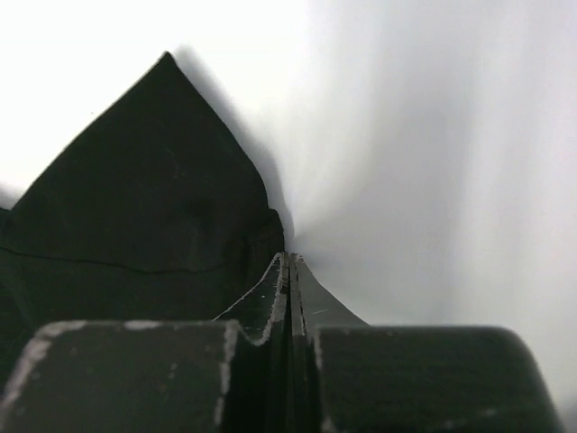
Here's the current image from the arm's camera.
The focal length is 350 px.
* **proximity winner the spot at pixel x=559, y=64 vs the spot at pixel x=272, y=190:** The spot at pixel x=559, y=64.
* **farther from camera (the spot at pixel x=338, y=170 vs the spot at pixel x=175, y=238):** The spot at pixel x=175, y=238.
* **depth at the spot at pixel x=122, y=242:** 7.1 inches.
* **camera range to the spot at pixel x=326, y=216:** 5.5 inches.
* **measured distance the spot at pixel x=122, y=242 to the spot at pixel x=559, y=64:** 7.6 inches.
* **the spot at pixel x=186, y=29 z distance from camera:** 6.0 inches.
